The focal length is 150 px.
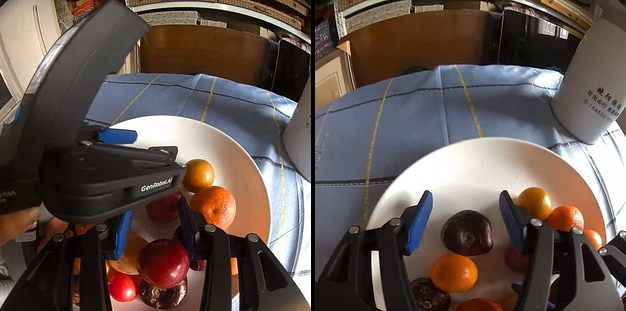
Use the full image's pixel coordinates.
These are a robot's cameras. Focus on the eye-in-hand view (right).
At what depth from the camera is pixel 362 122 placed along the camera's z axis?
0.20m

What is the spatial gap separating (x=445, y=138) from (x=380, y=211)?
12.4 centimetres

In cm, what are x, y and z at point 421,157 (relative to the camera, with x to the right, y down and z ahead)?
(-6.0, 0.2, 17.4)

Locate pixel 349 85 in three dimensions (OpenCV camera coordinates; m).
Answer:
(-0.672, -0.395, 0.539)

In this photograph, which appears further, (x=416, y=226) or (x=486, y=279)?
(x=486, y=279)

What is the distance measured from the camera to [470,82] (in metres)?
0.27

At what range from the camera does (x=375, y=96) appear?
9.15 inches

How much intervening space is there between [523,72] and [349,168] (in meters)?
0.42

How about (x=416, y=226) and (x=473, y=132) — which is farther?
(x=473, y=132)

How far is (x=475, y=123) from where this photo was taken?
213 mm

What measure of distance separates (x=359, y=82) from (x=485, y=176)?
953 millimetres

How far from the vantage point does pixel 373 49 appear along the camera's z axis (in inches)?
20.47

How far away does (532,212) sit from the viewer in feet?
0.37

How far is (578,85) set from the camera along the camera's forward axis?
176 mm

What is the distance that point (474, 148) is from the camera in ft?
0.49

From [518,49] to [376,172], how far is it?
966 mm

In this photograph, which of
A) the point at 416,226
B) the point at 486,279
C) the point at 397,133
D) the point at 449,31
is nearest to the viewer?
the point at 416,226

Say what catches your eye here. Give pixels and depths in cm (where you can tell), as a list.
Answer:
- mandarin (565, 217): 10.2 cm
- white jug (598, 78)
- yellow-orange fruit (535, 203): 11.3 cm
- white bowl (472, 163): 15.1 cm
- dark purple fruit (467, 235): 10.4 cm
